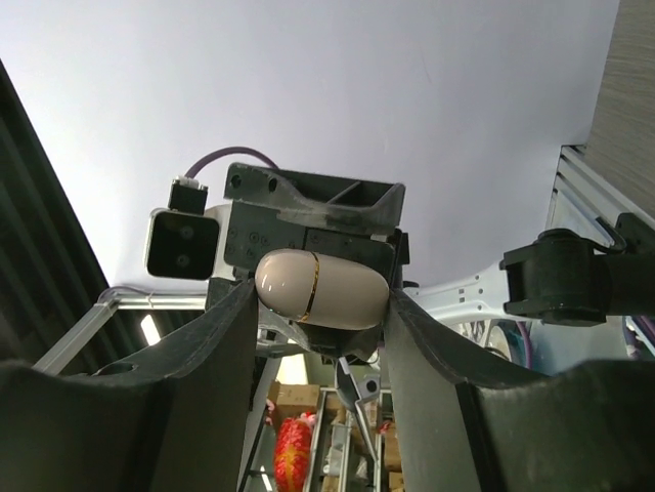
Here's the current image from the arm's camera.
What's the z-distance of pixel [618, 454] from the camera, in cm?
3.4 centimeters
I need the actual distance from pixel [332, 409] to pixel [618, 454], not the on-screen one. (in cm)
451.0 centimeters
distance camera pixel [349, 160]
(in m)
0.684 meters
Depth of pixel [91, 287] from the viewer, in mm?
2413 millimeters
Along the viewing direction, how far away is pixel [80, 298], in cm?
235.5 centimeters
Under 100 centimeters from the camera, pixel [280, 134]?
yes
